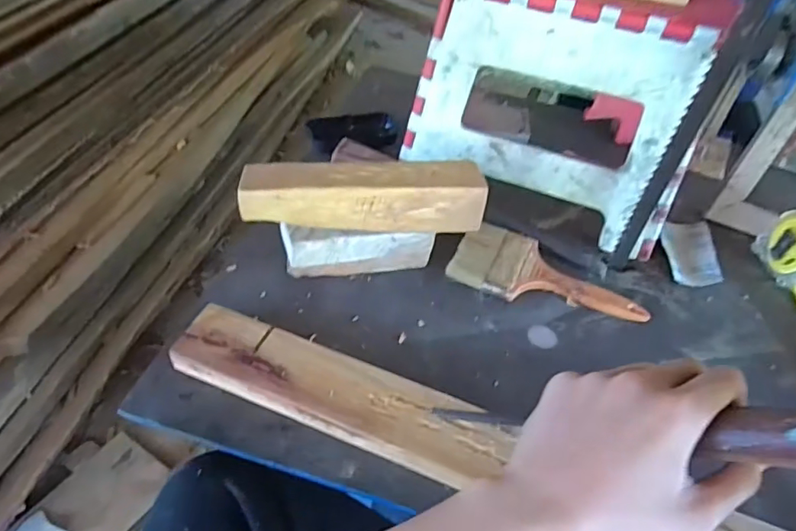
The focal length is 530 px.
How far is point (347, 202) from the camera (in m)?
0.445
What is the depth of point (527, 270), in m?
0.514
